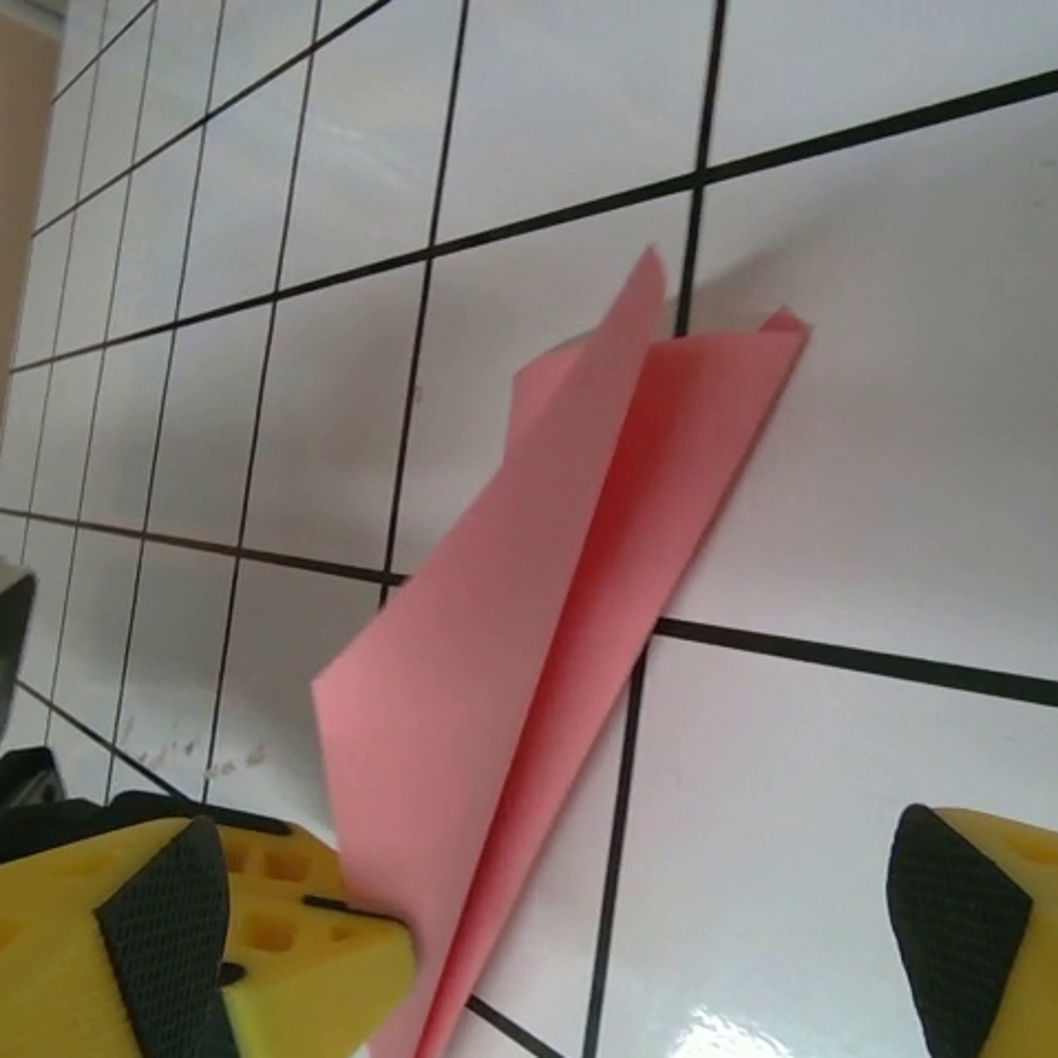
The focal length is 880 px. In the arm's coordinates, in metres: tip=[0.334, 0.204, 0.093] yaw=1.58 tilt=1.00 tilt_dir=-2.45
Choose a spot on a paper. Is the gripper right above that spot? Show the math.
Paper: pixel (462, 712)
Where the gripper would land: (891, 816)
Offset right in the image ≈ -0.063 m
Offset up in the image ≈ 0.020 m
Image right, in the arm's axes = (cos(yaw), sin(yaw)) = (cos(1.58), sin(1.58)) = (-0.009, 1.000)
Image up, in the arm's axes = (-sin(yaw), cos(yaw)) = (-1.000, -0.009)
Move = offset right * image right + offset up * image up = -0.063 * (-0.009, 1.000) + 0.020 * (-1.000, -0.009) = (-0.019, -0.063) m
Target = tip + move = (0.334, 0.204) + (-0.019, -0.063) = (0.315, 0.141) m
Length of the move = sqrt((-0.019)^2 + (-0.063)^2) = 0.066 m
Lined up (within 0.02 m)? 0.066 >= 0.02, so no
